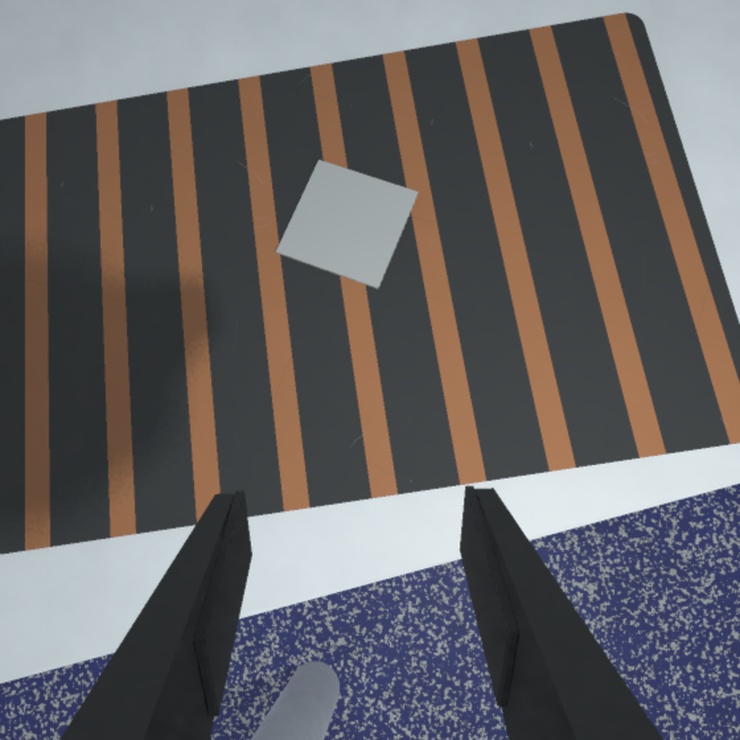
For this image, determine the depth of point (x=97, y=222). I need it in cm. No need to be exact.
Approx. 37cm.
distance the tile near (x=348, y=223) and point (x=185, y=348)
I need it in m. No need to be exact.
Approx. 0.13m.
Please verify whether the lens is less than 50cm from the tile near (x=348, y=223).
Yes.
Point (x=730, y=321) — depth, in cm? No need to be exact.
Approx. 33cm.
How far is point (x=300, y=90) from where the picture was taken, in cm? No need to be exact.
Approx. 38cm.
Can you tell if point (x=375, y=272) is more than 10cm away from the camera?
Yes.
